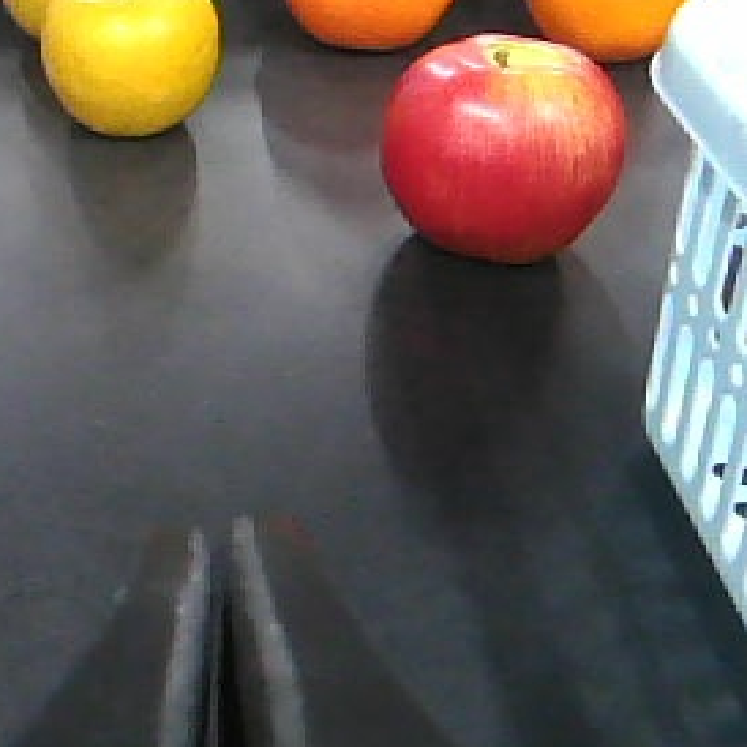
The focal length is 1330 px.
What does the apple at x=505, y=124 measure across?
Approx. 9.4cm
